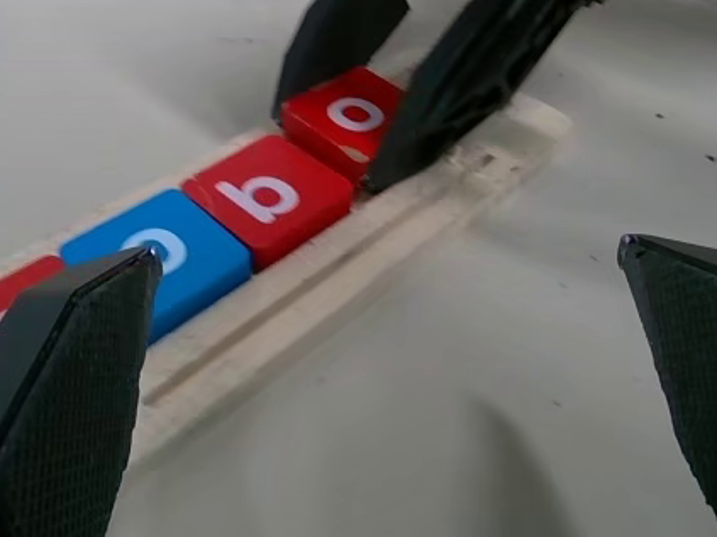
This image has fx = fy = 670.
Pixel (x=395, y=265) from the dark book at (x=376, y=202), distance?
No dark book in view.

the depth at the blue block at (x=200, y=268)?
14.1 centimeters.

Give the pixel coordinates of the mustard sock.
Not in frame.

